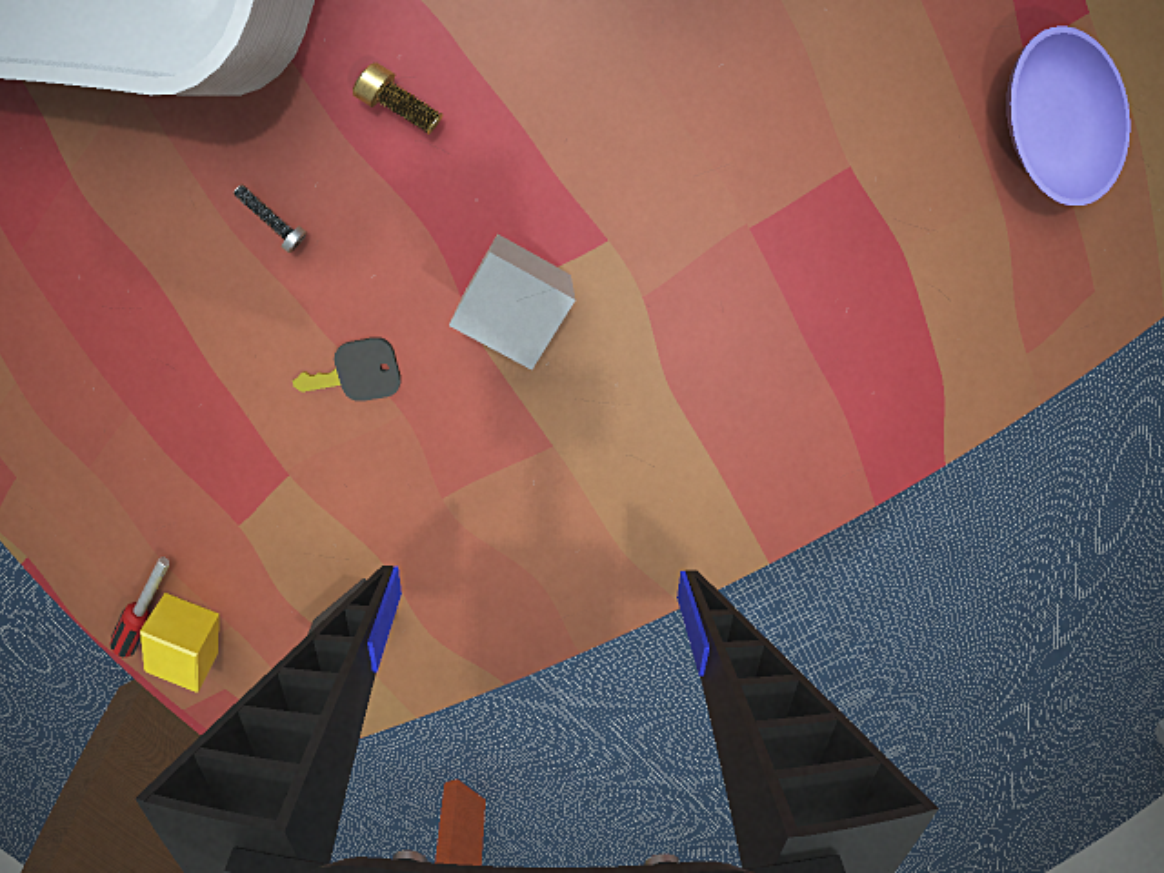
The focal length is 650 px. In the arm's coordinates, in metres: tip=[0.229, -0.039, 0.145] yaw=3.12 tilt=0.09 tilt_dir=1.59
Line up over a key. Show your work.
Key: pixel (359, 371)
Where the gripper would land: (540, 392)
Error right in the picture ≈ -0.078 m
Error up in the picture ≈ 0.010 m
Picture right, in the arm's axes = (cos(yaw), sin(yaw)) = (cos(3.12), sin(3.12)) = (-1.000, 0.022)
Picture up, in the arm's axes = (-sin(yaw), cos(yaw)) = (-0.022, -1.000)
Move = error right × picture right + error up × picture up = -0.078 × (-1.000, 0.022) + 0.010 × (-0.022, -1.000) = (0.078, -0.012) m
Target = tip + move = (0.229, -0.039) + (0.078, -0.012) = (0.307, -0.051) m
Length of the move = √(0.078² + (-0.012)²) = 0.079 m
Already lined up (within 0.02 m)? 0.079 ≥ 0.02, so no
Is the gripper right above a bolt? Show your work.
Bolt: pixel (271, 219)
Where the gripper would land: (540, 392)
Error right in the picture ≈ -0.110 m
Error up in the picture ≈ 0.079 m
Picture right, in the arm's axes = (cos(yaw), sin(yaw)) = (cos(3.12), sin(3.12)) = (-1.000, 0.022)
Picture up, in the arm's axes = (-sin(yaw), cos(yaw)) = (-0.022, -1.000)
Move = error right × picture right + error up × picture up = -0.110 × (-1.000, 0.022) + 0.079 × (-0.022, -1.000) = (0.108, -0.081) m
Target = tip + move = (0.229, -0.039) + (0.108, -0.081) = (0.337, -0.120) m
Length of the move = √(0.108² + (-0.081)²) = 0.135 m
Lined up (within 0.02 m)? 0.135 ≥ 0.02, so no
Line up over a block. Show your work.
Block: pixel (513, 302)
Where the gripper would land: (540, 392)
Error right in the picture ≈ -0.010 m
Error up in the picture ≈ 0.050 m
Picture right, in the arm's axes = (cos(yaw), sin(yaw)) = (cos(3.12), sin(3.12)) = (-1.000, 0.022)
Picture up, in the arm's axes = (-sin(yaw), cos(yaw)) = (-0.022, -1.000)
Move = error right × picture right + error up × picture up = -0.010 × (-1.000, 0.022) + 0.050 × (-0.022, -1.000) = (0.009, -0.050) m
Target = tip + move = (0.229, -0.039) + (0.009, -0.050) = (0.238, -0.089) m
Length of the move = √(0.009² + (-0.050)²) = 0.051 m
Already lined up (within 0.02 m)? 0.051 ≥ 0.02, so no
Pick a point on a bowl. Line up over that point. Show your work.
Bowl: pixel (1068, 115)
Where the gripper would land: (540, 392)
Error right in the picture ≈ 0.245 m
Error up in the picture ≈ 0.152 m
Picture right, in the arm's axes = (cos(yaw), sin(yaw)) = (cos(3.12), sin(3.12)) = (-1.000, 0.022)
Picture up, in the arm's axes = (-sin(yaw), cos(yaw)) = (-0.022, -1.000)
Move = error right × picture right + error up × picture up = 0.245 × (-1.000, 0.022) + 0.152 × (-0.022, -1.000) = (-0.248, -0.147) m
Target = tip + move = (0.229, -0.039) + (-0.248, -0.147) = (-0.019, -0.186) m
Length of the move = √((-0.248)² + (-0.147)²) = 0.288 m
Already lined up (within 0.02 m)? 0.288 ≥ 0.02, so no
